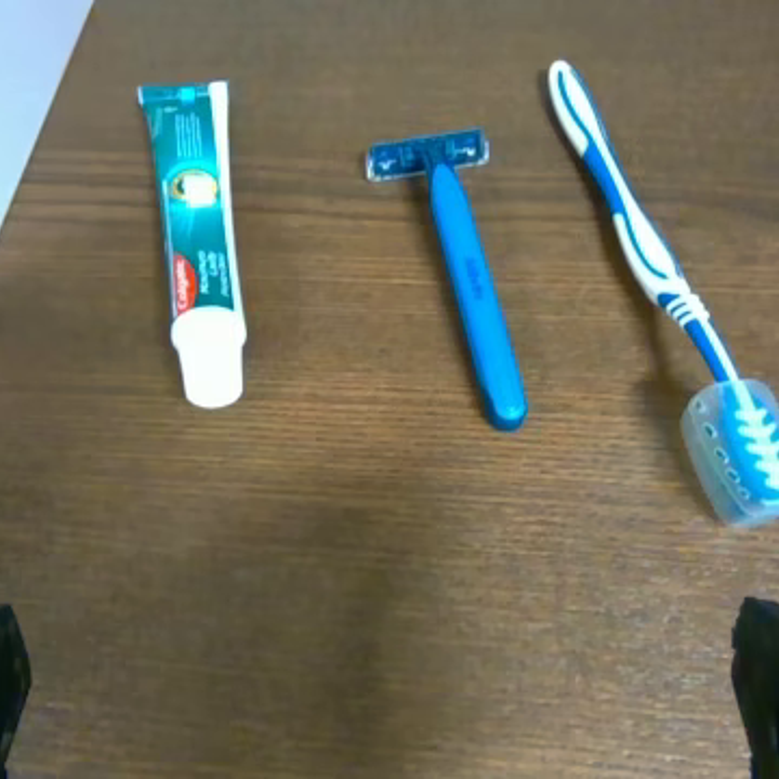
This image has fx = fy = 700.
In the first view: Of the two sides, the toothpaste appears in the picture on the left.
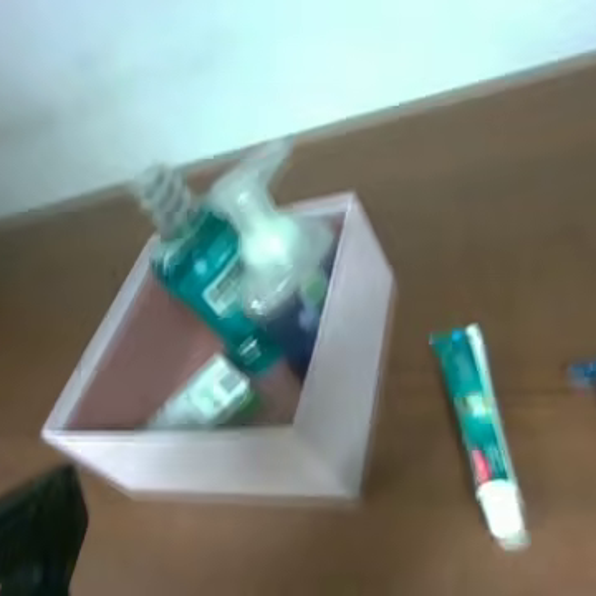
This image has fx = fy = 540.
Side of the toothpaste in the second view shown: right.
